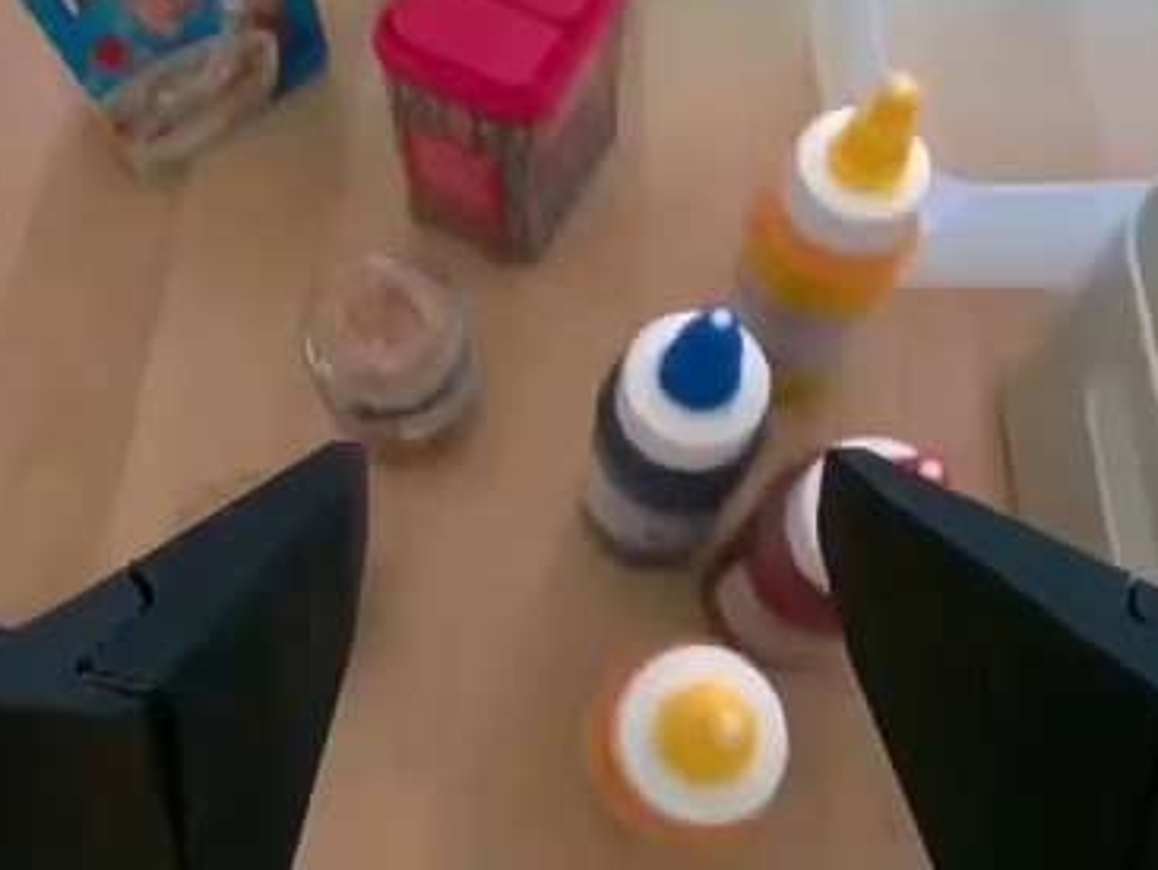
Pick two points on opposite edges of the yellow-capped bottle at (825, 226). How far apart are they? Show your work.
Physical span ~ 3.4 cm
Endpoints: (769, 190), (899, 274)
Span in pixels = sqrt((899 - 769)**2 + (274 - 190)**2) = 155 px
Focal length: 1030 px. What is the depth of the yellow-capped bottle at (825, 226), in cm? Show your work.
Distance from the camera = focal length * physical span / span in pixels = 1030 * 3.4 / 155 = 22.6 cm
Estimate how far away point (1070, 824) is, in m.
0.07
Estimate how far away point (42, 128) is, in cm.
33.2
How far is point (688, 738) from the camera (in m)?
0.16
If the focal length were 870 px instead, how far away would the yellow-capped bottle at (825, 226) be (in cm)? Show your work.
Distance from the camera = focal length * physical span / span in pixels = 870 * 3.4 / 155 = 19.1 cm
